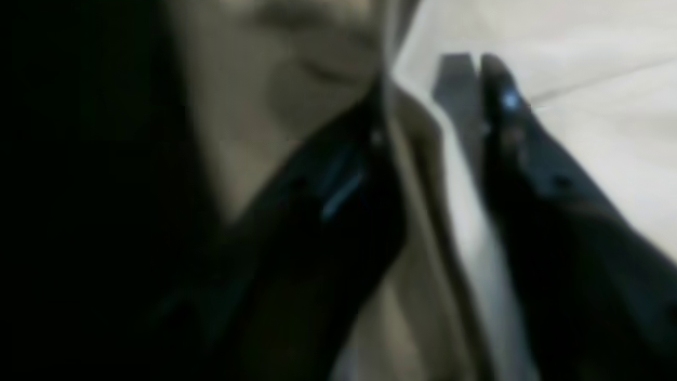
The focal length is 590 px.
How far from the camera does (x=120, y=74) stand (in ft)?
0.59

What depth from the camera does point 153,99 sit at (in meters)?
0.18

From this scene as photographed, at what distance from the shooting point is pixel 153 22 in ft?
0.58

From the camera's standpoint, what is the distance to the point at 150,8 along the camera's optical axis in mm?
177

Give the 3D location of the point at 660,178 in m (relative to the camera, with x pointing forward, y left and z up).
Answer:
(0.159, -0.093, 0.003)

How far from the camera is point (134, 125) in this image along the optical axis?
0.592 ft

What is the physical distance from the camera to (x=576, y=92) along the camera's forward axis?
0.15 metres

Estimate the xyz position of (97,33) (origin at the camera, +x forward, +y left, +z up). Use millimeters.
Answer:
(180, 69, 46)

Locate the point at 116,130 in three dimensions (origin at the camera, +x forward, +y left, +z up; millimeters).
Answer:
(181, 63, 18)

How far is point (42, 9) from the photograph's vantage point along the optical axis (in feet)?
0.60

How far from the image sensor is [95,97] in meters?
0.18

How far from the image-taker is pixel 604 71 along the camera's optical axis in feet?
0.50
